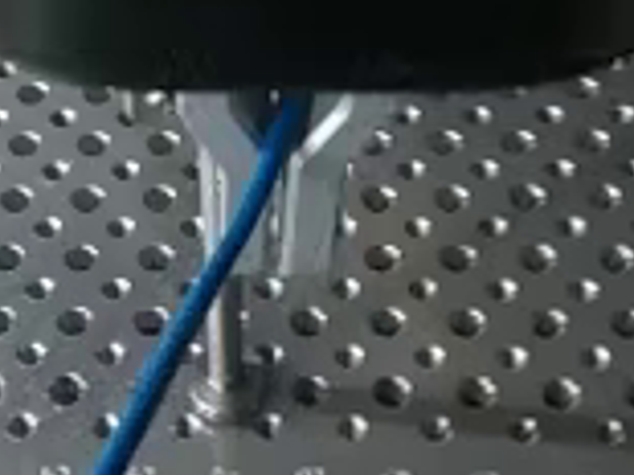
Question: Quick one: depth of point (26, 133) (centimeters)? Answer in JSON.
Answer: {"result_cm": 35.3}

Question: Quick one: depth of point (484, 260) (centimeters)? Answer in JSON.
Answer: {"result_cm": 33.3}

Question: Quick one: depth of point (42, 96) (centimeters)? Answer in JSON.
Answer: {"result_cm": 36.4}

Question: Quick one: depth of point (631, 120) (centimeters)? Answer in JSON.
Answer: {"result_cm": 36.3}

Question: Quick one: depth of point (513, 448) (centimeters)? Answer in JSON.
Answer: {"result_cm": 30.2}

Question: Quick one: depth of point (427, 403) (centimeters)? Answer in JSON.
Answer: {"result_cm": 30.7}

